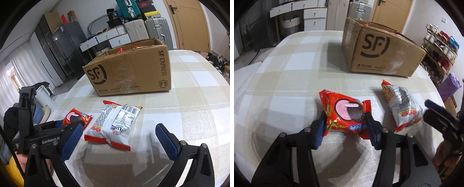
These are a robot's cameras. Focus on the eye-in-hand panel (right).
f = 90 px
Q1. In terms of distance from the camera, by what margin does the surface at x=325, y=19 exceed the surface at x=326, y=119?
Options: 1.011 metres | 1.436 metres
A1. 1.011 metres

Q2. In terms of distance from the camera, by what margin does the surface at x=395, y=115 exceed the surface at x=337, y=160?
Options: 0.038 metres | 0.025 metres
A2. 0.038 metres

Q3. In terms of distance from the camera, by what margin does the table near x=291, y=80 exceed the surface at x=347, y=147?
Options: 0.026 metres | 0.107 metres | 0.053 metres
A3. 0.053 metres

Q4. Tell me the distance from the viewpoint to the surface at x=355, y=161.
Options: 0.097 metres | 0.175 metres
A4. 0.097 metres

